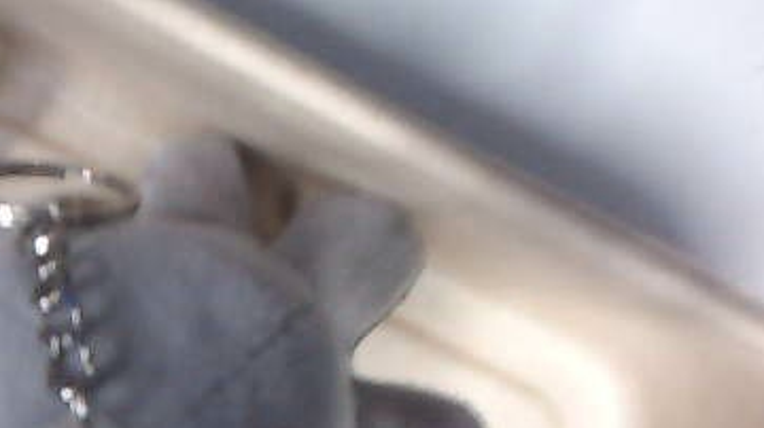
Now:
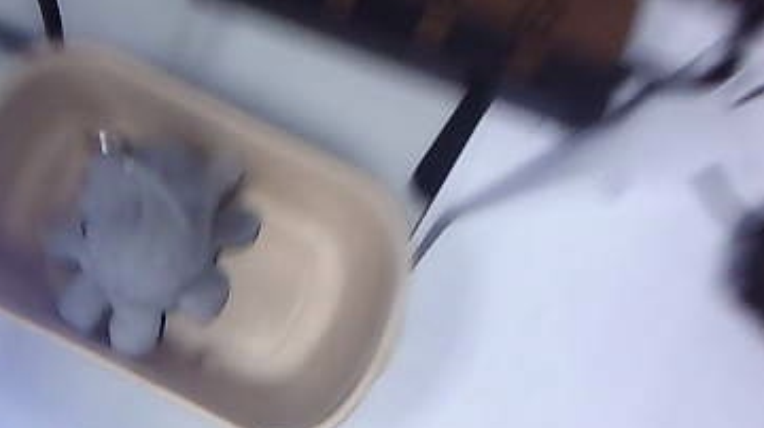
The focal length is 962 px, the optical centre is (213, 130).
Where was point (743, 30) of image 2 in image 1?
out of view
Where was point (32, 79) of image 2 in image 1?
out of view
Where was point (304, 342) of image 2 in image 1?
out of view
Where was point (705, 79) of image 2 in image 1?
out of view
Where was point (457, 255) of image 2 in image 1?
out of view
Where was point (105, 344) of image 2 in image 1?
out of view
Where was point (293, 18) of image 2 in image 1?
out of view
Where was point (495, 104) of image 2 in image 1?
out of view
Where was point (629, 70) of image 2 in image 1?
out of view
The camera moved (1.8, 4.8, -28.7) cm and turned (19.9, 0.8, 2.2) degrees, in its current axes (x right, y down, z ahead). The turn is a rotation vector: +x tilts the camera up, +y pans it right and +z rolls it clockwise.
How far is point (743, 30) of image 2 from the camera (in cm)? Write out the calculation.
Same point in image 1: out of view, so can't triangulate
Depth ≈ 46.3 cm
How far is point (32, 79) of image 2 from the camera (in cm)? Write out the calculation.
Same point in image 1: out of view, so can't triangulate
Depth ≈ 39.7 cm
